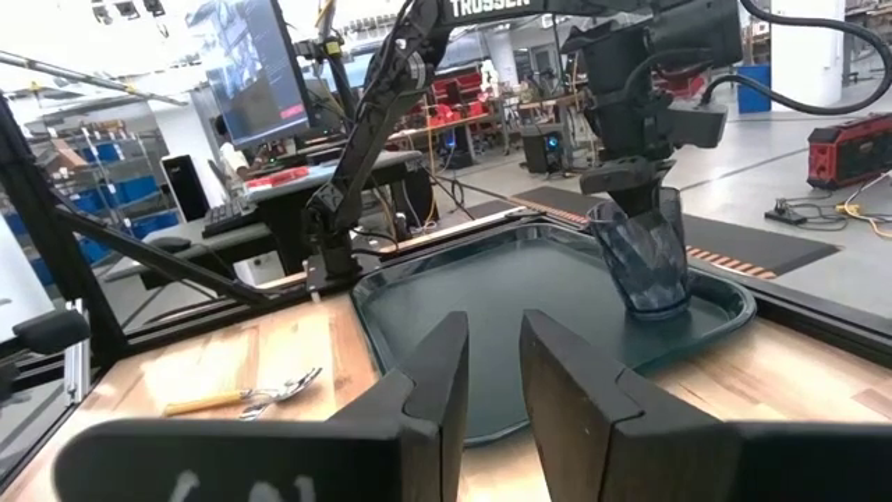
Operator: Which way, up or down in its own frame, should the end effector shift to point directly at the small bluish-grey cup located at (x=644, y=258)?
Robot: down
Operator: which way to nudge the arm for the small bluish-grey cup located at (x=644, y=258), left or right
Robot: right
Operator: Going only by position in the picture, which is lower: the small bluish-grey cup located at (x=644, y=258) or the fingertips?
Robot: the fingertips
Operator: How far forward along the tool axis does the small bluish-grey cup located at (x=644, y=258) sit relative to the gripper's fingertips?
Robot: 0.315 meters
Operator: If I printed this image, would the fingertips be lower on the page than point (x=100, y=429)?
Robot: no
